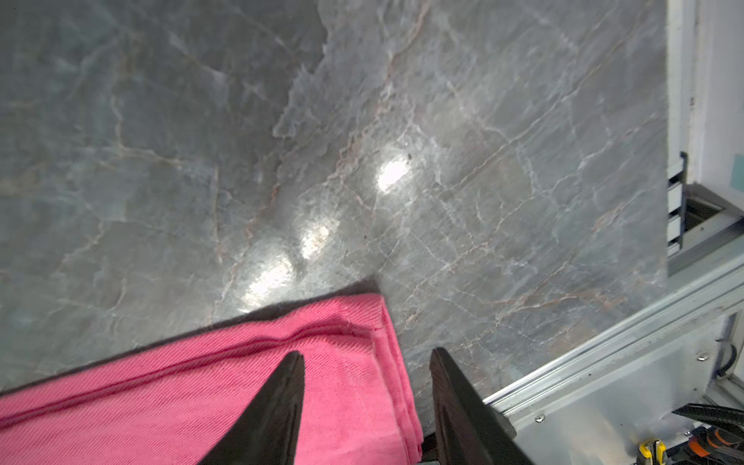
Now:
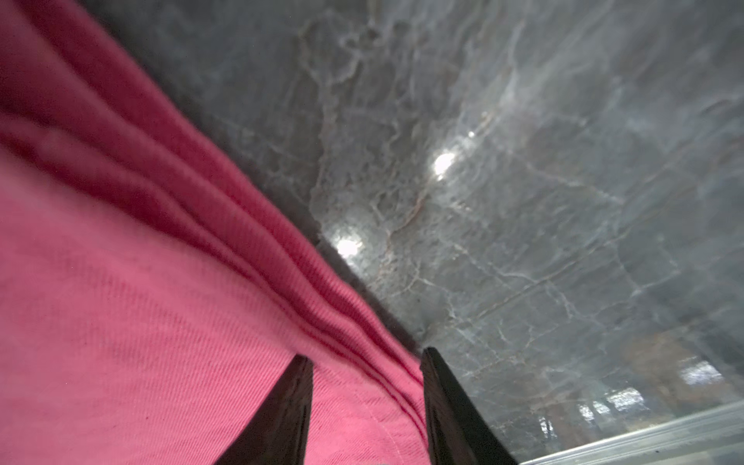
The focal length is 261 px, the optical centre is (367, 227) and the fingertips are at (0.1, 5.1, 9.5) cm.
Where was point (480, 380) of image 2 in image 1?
[455, 276]
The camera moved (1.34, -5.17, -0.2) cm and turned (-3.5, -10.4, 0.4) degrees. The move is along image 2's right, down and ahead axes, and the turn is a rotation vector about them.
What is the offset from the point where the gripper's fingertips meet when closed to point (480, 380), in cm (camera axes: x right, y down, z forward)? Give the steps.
In image 1: (455, 276)
Lens distortion: small
With the camera's turn undone = (455, 276) rotated by (3.5, 10.4, -0.4) degrees = (511, 262)
Parallax in y = 262 - 380 = -118 px
Pixels from centre = 262 - 227 = 35 px
Depth = (focal length × move down - pixels from centre × move ahead) / parallax = (261 × (-5.17) - 35 × (-0.2)) / (-118) = (-1349.37 - (-7)) / (-118) = -1342.37 / (-118) = 11.4 cm
Right of the camera ≈ 5.0 cm
Down from the camera ≈ 6.2 cm
Offset = (right, down, depth) - fingertips = (5.0, 6.2, 11.4) - (0.1, 5.1, 9.5) = (4.9, 1.1, 1.9) cm
If I closed now, would that point be between the fingertips? no
